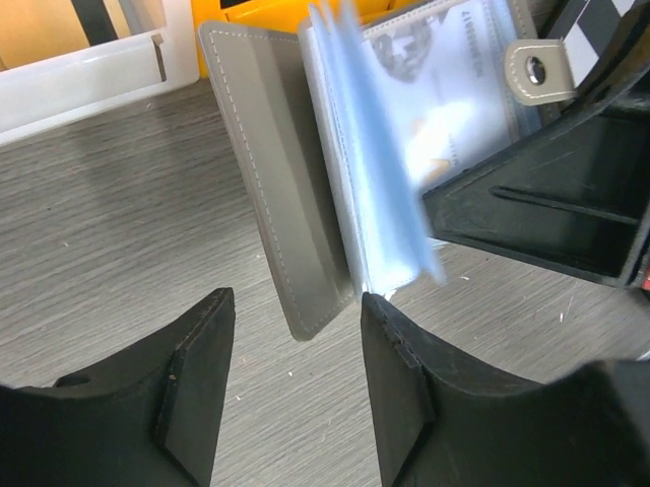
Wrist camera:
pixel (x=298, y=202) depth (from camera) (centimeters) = 14.5
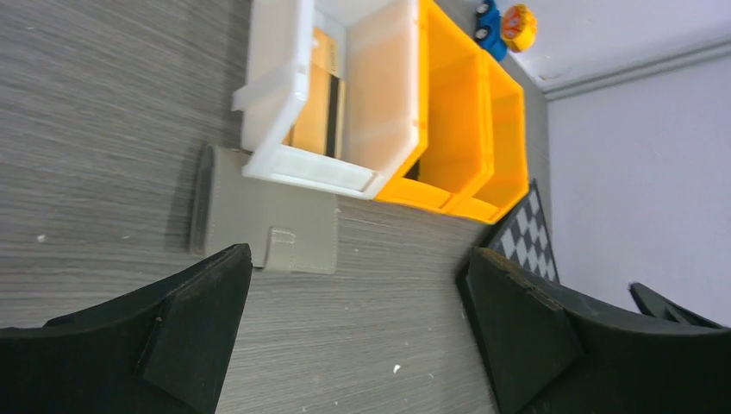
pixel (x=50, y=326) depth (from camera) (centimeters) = 6.9
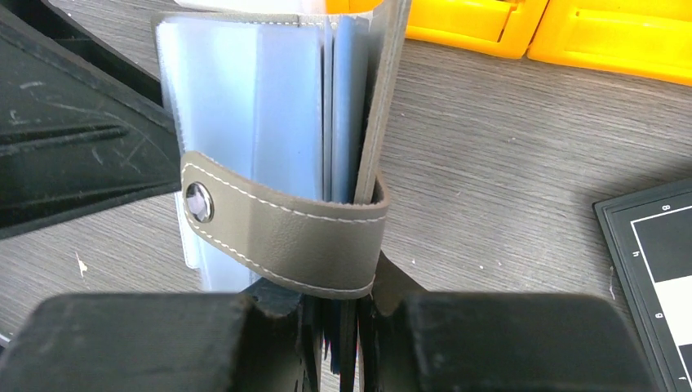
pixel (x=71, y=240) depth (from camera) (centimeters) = 32.4
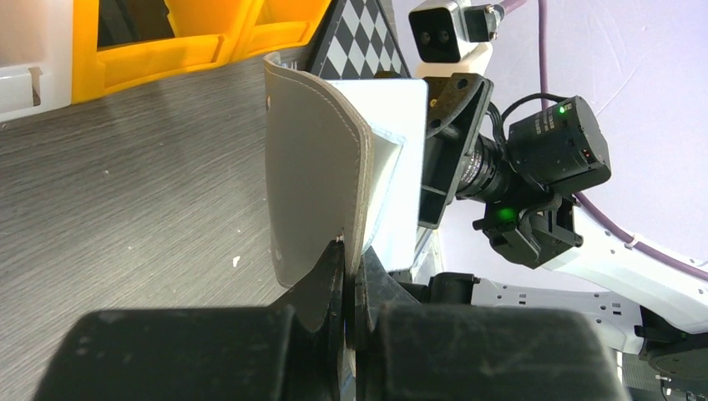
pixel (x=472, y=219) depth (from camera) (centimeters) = 82.0
